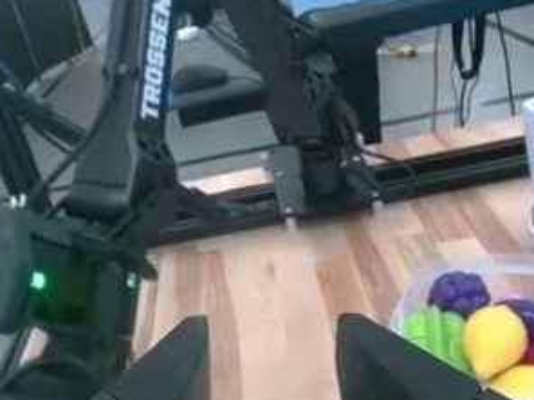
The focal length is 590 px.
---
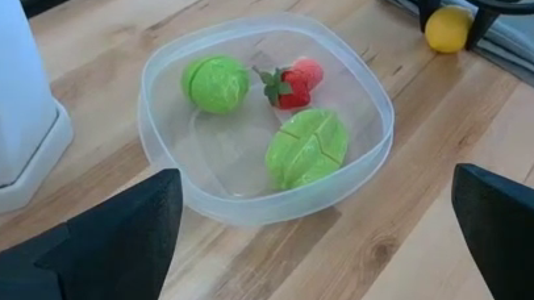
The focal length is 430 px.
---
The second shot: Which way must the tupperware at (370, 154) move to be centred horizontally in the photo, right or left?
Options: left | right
left
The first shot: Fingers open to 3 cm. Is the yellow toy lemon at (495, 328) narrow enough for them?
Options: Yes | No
No
